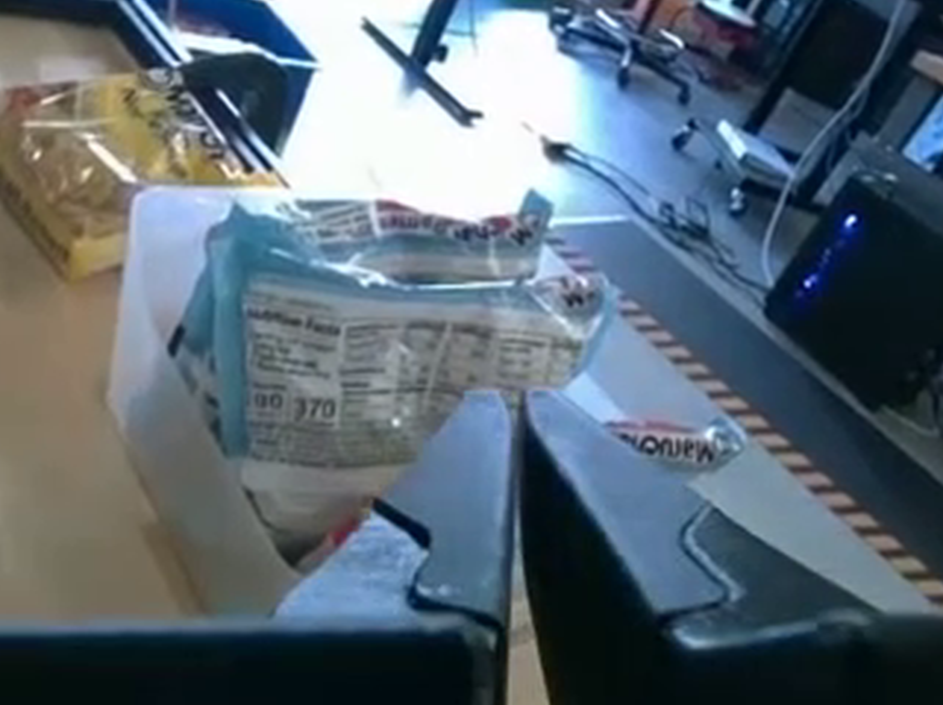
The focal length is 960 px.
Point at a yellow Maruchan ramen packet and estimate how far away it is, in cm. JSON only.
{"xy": [80, 142], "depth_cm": 43.5}
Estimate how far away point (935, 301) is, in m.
2.540
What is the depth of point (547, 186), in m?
3.017
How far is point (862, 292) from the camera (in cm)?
267.6
